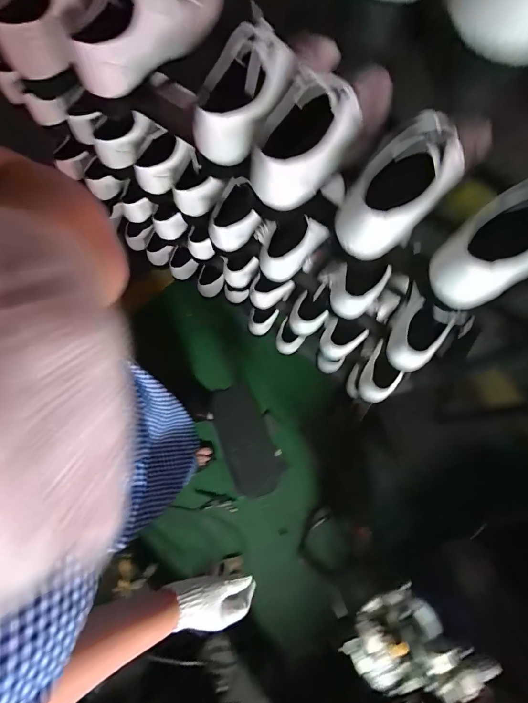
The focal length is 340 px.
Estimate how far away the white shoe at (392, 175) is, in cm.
39.0
